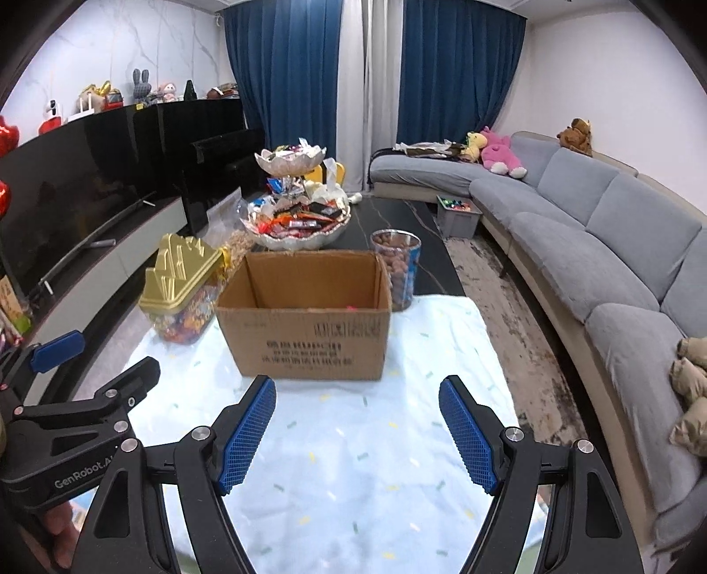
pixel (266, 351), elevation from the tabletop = 7.2 centimetres
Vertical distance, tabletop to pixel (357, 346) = 8.8 centimetres
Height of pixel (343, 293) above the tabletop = 6.8 centimetres
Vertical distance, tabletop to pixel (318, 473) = 0.0 centimetres
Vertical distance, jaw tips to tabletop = 24.9 centimetres
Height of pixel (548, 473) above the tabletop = 27.8 centimetres
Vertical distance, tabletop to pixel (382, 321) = 13.2 centimetres
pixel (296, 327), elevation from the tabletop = 12.3 centimetres
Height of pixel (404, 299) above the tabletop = 2.9 centimetres
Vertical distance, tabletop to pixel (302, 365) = 4.3 centimetres
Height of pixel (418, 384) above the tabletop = 0.0 centimetres
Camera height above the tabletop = 35.9 centimetres
